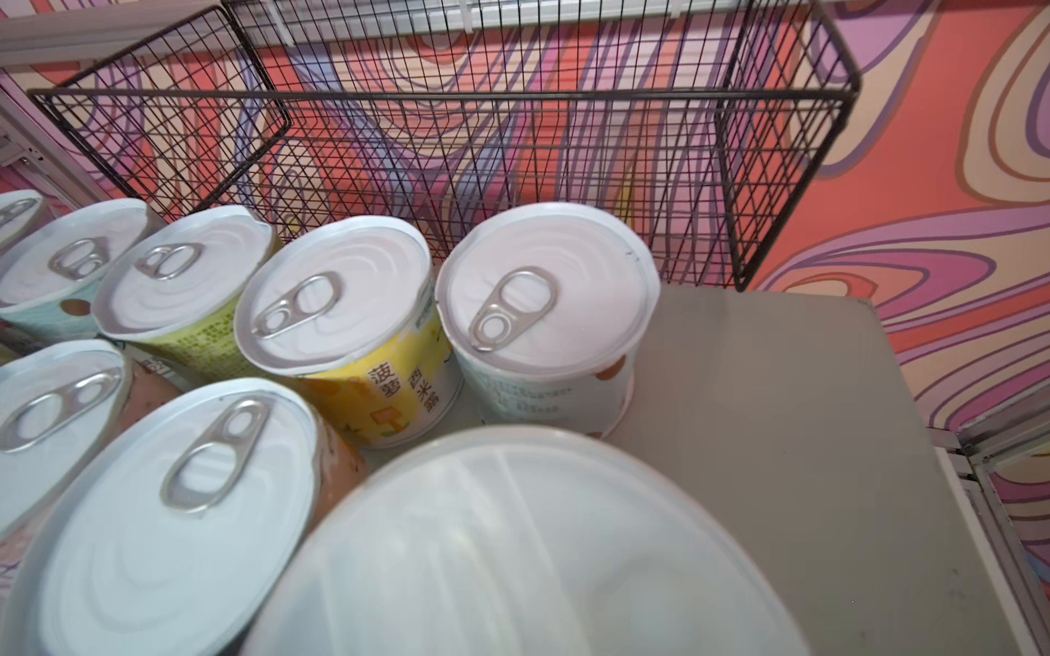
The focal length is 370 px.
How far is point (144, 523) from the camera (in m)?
0.095
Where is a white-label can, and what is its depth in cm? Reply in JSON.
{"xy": [546, 317], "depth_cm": 11.8}
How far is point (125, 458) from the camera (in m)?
0.107
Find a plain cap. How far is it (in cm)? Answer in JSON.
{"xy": [528, 545], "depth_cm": 7.3}
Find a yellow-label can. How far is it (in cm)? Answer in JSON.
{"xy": [364, 340], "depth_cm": 12.4}
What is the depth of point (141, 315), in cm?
14.9
